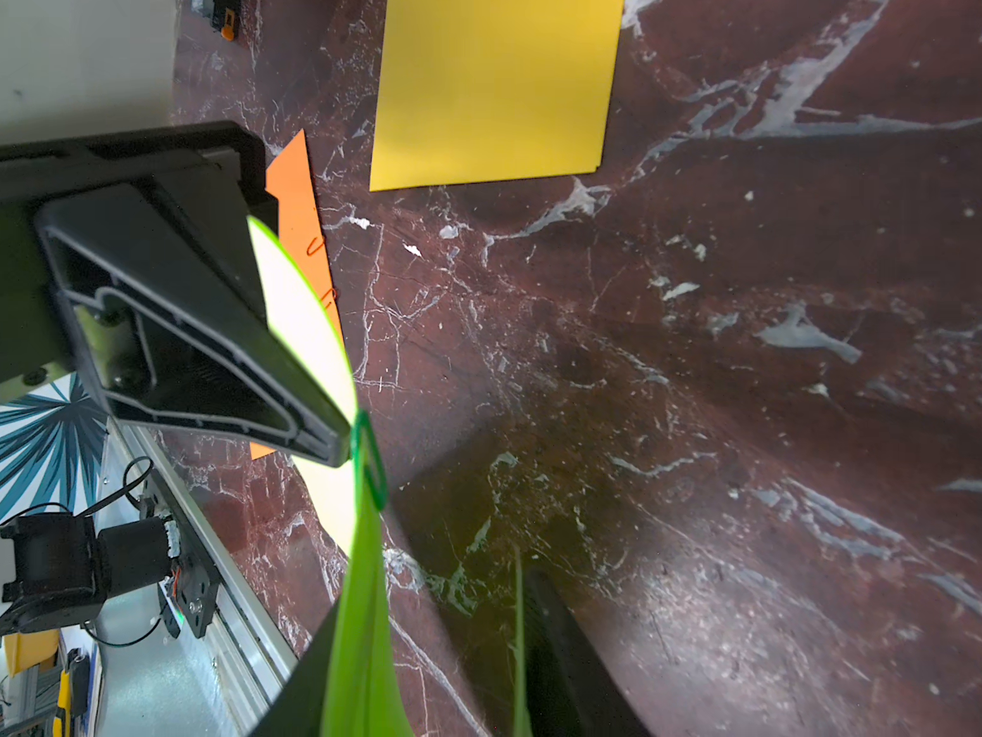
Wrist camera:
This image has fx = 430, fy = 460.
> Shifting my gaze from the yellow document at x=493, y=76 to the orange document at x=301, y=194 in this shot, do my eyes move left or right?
left
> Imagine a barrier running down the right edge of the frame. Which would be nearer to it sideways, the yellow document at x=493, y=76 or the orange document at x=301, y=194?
the yellow document
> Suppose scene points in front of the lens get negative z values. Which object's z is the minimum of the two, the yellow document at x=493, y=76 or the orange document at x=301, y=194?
the orange document
